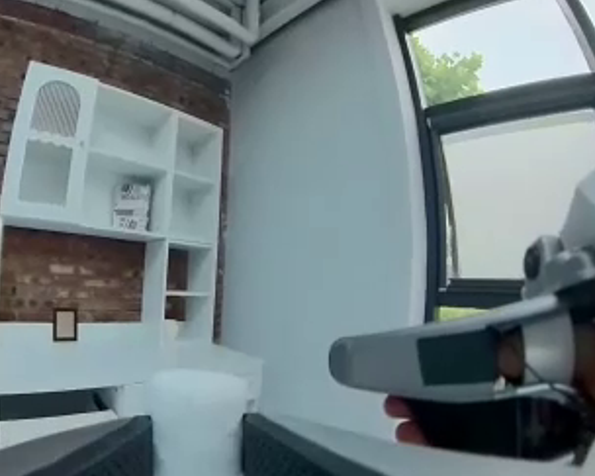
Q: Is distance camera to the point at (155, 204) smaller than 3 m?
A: yes
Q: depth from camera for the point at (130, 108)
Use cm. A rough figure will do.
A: 119 cm
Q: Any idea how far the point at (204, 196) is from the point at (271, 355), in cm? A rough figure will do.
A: 94 cm
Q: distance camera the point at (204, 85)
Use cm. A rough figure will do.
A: 187 cm
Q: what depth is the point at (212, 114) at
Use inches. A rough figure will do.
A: 74 in
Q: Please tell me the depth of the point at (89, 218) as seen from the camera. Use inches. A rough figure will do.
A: 44 in
